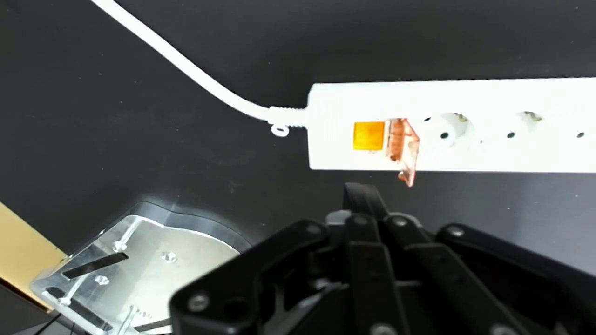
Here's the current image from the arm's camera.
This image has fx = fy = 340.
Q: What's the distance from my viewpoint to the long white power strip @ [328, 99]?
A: 22.0 cm
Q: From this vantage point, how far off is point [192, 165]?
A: 29.6 cm
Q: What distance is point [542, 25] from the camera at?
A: 20.8 cm
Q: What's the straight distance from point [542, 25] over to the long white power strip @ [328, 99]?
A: 13.6 cm
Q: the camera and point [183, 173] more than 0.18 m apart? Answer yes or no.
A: yes
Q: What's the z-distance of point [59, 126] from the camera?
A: 28.6 cm
